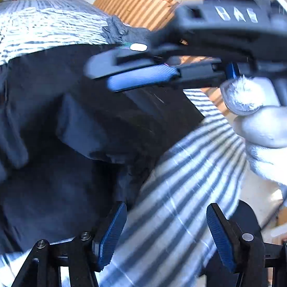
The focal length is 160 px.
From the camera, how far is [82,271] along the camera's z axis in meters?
0.05

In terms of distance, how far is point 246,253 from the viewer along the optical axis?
0.180 feet

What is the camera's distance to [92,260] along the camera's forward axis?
0.06m

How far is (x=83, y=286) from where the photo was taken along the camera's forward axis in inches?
1.57

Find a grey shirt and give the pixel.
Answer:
(119, 31)

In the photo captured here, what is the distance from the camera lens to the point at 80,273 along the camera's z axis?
4.7 centimetres

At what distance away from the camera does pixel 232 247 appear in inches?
2.40

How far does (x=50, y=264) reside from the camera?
0.05m
